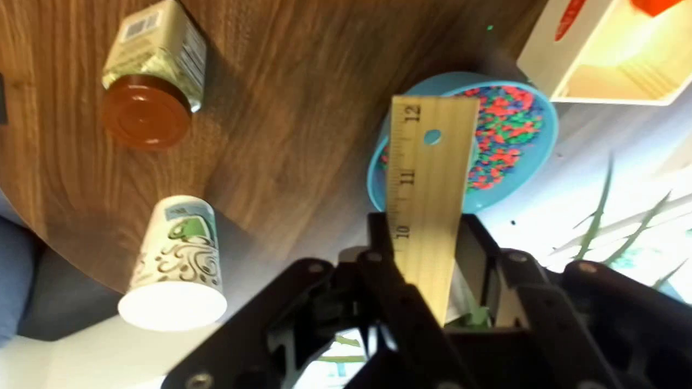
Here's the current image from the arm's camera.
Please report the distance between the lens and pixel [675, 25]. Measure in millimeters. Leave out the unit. 359
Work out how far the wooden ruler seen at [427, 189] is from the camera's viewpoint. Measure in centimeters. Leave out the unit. 15.4
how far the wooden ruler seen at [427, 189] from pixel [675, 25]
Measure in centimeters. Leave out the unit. 36.6
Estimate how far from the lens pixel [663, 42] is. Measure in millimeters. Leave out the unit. 368
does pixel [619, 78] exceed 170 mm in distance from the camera yes
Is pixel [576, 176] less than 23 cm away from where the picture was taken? no
